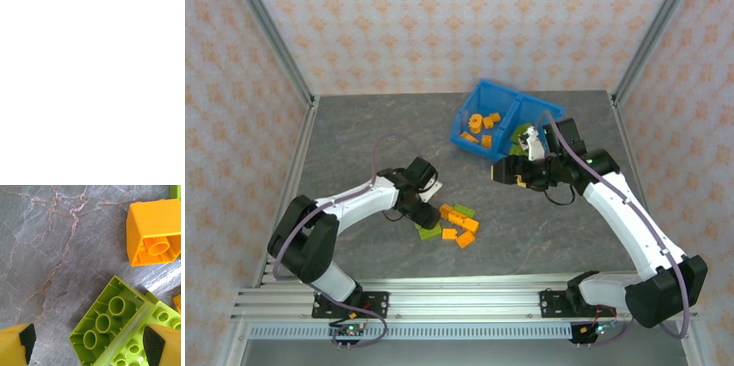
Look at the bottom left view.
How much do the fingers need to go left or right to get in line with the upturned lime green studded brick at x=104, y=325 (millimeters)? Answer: right: 11 mm
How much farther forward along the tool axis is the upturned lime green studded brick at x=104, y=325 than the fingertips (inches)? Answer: 0.5 in
